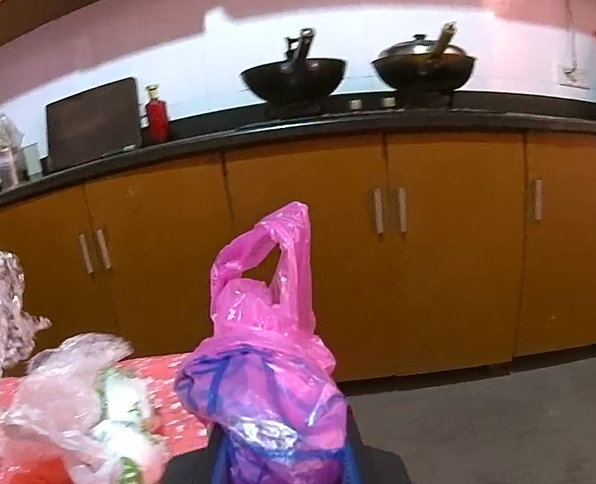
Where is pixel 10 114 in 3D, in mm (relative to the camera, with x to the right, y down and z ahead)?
(-1244, -634, 1467)

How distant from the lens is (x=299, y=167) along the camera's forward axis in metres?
0.97

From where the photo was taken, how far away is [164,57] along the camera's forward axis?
1428 millimetres

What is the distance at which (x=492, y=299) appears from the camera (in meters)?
1.05

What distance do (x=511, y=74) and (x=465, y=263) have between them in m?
0.92

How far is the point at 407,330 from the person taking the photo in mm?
1080

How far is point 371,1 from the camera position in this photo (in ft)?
4.48

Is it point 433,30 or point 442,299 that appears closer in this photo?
point 442,299

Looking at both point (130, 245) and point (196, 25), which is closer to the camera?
point (130, 245)

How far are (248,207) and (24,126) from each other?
1.25m

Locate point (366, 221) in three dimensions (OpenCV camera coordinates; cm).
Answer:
(16.4, -5.2, 100.4)

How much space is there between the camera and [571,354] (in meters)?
1.16

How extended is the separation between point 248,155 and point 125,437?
0.79 meters

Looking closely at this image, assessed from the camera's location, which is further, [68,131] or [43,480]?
[68,131]

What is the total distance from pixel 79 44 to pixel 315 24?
93.7 cm

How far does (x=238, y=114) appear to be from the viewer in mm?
1460

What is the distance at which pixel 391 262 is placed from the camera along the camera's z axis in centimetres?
102.9

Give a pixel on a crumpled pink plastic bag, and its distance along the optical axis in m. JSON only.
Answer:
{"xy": [268, 371], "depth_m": 0.110}
